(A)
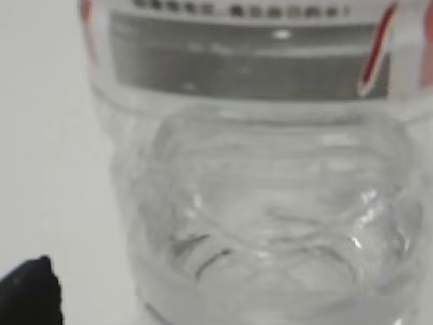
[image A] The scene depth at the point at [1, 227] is 22 centimeters.
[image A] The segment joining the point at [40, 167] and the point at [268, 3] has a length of 14 centimeters.
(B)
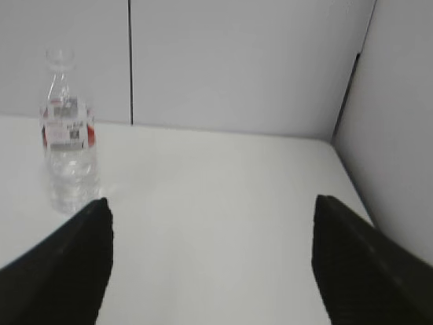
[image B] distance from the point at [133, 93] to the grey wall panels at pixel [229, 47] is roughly 20 centimeters
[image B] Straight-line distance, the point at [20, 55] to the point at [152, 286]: 48 centimeters.
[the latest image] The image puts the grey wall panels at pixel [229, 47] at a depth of 66 centimeters.
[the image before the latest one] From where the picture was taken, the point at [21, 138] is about 26 centimeters away.
